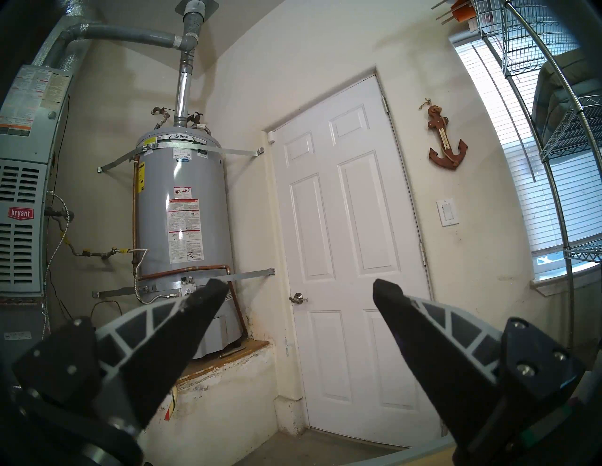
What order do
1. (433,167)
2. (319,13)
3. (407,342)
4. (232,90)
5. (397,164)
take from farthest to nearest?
(232,90)
(319,13)
(397,164)
(433,167)
(407,342)

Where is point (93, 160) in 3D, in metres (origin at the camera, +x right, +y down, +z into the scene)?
(-1.515, -0.525, 1.427)

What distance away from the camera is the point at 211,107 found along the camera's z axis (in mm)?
2092

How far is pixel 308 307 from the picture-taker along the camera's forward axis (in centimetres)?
136.9

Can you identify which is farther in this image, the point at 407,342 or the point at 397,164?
the point at 397,164

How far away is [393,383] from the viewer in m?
1.046

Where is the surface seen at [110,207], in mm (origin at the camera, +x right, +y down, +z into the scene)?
(-1364, -172, 1482)

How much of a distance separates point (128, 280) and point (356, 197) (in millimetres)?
1620

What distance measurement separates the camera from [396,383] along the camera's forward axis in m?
1.038

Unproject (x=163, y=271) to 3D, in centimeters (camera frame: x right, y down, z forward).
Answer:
(-76.5, 22.2, 121.9)

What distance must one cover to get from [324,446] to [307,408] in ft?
0.836

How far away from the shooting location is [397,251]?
3.549 ft

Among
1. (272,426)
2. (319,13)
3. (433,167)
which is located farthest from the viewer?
(319,13)

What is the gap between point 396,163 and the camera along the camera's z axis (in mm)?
1099

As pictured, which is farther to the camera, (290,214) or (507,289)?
(290,214)

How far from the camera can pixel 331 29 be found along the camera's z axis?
132.0 centimetres

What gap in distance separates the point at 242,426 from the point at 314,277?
0.942m

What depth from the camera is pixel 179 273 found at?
1.220m

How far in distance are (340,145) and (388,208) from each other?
1.532ft

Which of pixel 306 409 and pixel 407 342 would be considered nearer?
pixel 407 342

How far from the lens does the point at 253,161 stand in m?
1.672

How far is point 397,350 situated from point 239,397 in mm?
882

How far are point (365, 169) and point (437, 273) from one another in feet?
2.044
